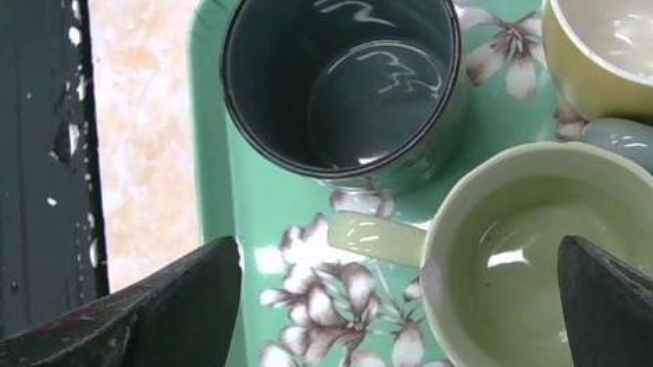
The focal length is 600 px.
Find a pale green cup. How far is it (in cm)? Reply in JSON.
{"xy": [510, 325], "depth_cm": 27.1}
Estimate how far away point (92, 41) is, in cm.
34.0
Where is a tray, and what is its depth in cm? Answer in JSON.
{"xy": [321, 364], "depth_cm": 28.4}
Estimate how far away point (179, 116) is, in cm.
32.4
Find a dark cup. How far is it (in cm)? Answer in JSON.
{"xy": [342, 47], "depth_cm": 28.6}
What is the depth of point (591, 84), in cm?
20.7
